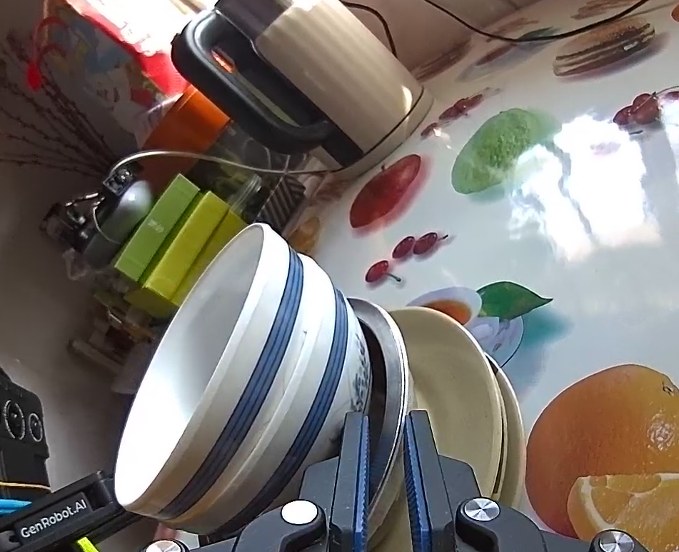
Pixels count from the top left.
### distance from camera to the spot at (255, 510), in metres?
About 0.110 metres from the camera.

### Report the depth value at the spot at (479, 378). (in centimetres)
14.3 centimetres, roughly.

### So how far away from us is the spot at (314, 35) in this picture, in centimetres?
Roughly 37.0 centimetres from the viewpoint.

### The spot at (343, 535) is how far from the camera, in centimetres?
The spot at (343, 535) sits about 7.1 centimetres away.

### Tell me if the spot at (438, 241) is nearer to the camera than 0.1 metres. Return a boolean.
False

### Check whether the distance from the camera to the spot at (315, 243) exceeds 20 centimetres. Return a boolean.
True

